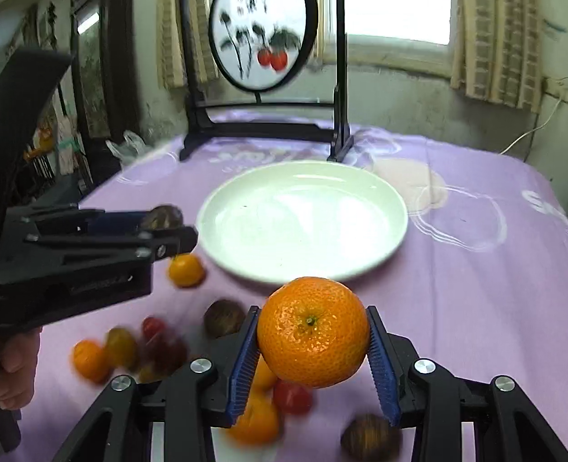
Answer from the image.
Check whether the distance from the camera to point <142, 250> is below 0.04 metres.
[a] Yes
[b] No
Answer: [b] No
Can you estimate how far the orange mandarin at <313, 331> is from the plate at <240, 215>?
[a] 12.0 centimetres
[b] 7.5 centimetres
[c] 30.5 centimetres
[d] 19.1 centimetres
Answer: [c] 30.5 centimetres
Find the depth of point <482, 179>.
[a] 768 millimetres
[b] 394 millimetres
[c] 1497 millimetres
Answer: [b] 394 millimetres
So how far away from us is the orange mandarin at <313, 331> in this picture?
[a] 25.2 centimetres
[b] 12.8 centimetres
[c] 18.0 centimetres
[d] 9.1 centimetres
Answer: [d] 9.1 centimetres
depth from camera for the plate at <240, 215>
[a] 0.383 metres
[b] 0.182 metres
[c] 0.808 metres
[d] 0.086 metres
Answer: [a] 0.383 metres
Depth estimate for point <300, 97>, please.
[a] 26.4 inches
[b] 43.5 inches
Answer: [b] 43.5 inches
